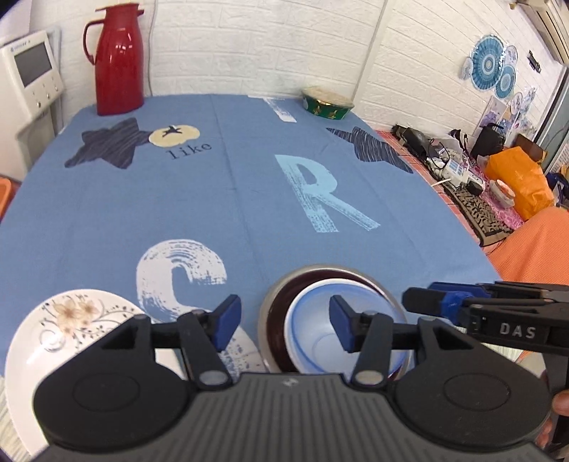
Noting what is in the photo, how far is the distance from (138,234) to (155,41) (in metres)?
0.58

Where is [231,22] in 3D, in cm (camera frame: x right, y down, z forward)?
(-16.8, -57.6, 52.5)

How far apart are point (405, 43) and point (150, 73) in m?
0.83

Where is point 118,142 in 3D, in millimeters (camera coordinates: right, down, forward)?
(-343, -182, 410)

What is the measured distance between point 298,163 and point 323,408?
0.46 metres

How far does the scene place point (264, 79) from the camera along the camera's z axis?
0.69 m

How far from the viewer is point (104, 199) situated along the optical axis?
1.009ft

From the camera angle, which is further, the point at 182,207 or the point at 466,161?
the point at 466,161

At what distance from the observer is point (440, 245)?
0.41m

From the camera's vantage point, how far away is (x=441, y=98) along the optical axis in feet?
2.99

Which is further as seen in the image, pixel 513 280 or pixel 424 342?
pixel 513 280

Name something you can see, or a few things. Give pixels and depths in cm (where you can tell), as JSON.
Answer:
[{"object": "red thermos jug", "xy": [117, 60], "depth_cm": 41.4}, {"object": "steel bowl", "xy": [281, 288], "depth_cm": 23.6}, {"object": "dark maroon bowl", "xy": [277, 338], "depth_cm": 20.1}, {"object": "floral plate", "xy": [46, 341]}, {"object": "blue tablecloth", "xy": [231, 185], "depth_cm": 38.8}, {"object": "green lidded tub", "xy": [327, 103], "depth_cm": 65.5}]

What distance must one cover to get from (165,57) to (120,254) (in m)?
0.60

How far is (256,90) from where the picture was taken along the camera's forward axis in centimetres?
71.0

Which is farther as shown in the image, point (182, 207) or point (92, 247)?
point (182, 207)

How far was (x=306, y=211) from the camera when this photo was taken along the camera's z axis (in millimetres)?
385

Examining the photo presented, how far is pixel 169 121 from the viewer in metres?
0.50

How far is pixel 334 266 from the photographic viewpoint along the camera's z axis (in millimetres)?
265
